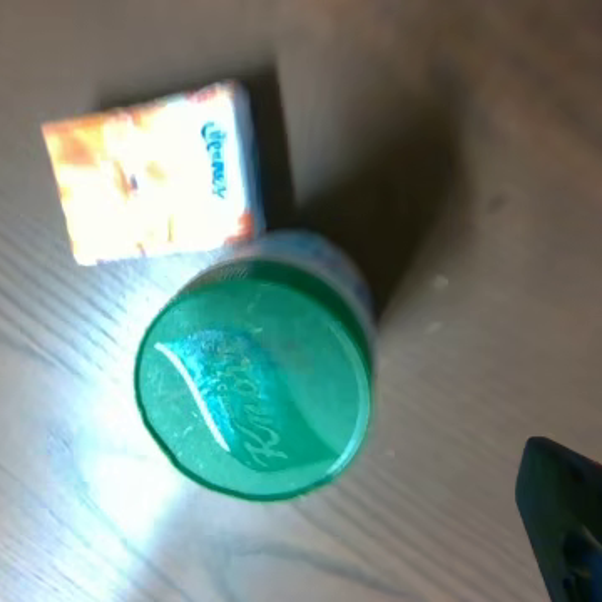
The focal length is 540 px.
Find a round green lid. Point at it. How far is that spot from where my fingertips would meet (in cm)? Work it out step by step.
Where the fingertips would meet: pixel (228, 498), depth ~ 9.5 cm
Round green lid: pixel (255, 353), depth ~ 14.3 cm
Ahead = object depth - fingertip depth = 14.3 - 9.5 = 4.8 cm
Right of the fingertips ~ 0.7 cm
Down from the fingertips ~ -2.0 cm
Straight-line distance = sqrt(ahead**2 + right**2 + down**2) = sqrt(4.8**2 + 0.7**2 + (-2.0)**2) = 5.2 cm
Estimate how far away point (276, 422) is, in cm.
14.7
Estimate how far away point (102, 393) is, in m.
0.256
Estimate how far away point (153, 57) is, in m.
0.207
